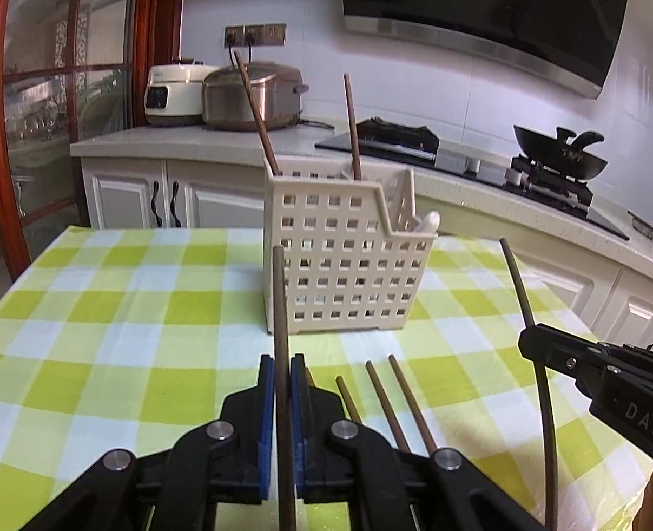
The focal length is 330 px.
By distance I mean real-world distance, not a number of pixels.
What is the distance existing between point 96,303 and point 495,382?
420 mm

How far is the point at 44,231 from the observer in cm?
86.3

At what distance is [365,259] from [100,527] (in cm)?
25.9

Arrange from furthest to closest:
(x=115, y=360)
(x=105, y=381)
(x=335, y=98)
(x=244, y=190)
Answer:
(x=335, y=98), (x=244, y=190), (x=115, y=360), (x=105, y=381)

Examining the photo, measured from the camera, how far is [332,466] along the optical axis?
0.218 feet

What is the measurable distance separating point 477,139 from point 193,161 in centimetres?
92.2

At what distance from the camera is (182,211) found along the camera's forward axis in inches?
30.96

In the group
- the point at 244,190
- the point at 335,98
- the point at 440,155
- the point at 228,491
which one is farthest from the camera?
the point at 335,98

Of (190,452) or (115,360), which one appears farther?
(115,360)

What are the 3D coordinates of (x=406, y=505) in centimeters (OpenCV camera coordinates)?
(1.7, 4.6, 5.2)

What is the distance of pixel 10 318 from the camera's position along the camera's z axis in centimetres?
24.2

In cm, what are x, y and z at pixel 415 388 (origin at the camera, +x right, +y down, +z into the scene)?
(7.8, 10.4, 26.6)

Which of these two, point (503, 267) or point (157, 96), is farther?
point (157, 96)

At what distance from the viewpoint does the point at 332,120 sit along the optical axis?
1123 millimetres

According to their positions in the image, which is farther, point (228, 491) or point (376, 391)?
point (376, 391)

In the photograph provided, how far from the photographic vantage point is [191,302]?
0.326 m

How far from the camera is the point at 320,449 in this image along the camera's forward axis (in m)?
0.071

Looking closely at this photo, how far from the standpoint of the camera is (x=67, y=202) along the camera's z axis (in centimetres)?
95.7

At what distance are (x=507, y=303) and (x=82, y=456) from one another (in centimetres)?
49.4

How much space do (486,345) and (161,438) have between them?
323mm

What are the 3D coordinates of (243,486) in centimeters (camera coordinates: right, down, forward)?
(-1.6, 4.7, 5.8)

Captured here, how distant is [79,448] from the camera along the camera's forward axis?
0.158 metres

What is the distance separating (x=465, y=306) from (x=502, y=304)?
0.067m
